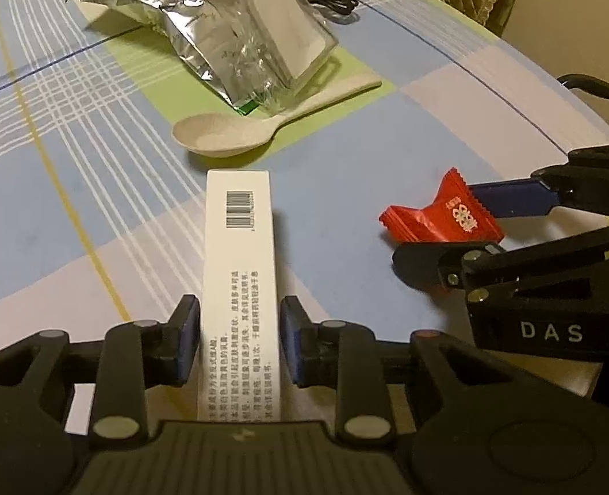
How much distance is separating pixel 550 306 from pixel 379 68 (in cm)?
24.0

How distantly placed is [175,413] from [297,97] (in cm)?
20.0

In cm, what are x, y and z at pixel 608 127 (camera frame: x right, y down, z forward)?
(28.4, -9.6, 30.8)

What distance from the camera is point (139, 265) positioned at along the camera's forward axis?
0.626 ft

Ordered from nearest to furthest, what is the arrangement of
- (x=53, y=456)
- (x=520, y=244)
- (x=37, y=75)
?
(x=53, y=456) < (x=520, y=244) < (x=37, y=75)

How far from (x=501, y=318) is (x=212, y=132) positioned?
182 mm

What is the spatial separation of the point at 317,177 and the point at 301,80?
62 millimetres

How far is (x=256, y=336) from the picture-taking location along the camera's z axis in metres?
0.137

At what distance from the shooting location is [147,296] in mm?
183

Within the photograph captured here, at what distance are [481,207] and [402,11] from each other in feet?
0.801

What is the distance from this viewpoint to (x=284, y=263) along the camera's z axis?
0.663 feet

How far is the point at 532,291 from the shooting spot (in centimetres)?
11.7

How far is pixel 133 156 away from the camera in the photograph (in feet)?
0.733

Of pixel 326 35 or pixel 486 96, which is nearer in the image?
pixel 326 35

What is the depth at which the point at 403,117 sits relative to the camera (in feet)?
0.880

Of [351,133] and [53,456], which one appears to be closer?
[53,456]

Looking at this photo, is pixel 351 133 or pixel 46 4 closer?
pixel 351 133

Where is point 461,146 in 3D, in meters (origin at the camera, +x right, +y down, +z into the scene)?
(0.104, -0.063, 0.262)

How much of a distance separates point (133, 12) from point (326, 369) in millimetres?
266

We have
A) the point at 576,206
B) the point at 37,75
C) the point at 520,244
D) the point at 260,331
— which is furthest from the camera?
the point at 37,75

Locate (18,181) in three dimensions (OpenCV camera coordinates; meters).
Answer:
(-0.163, -0.035, 0.203)

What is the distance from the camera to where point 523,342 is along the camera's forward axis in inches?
4.54

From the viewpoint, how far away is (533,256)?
0.428 feet
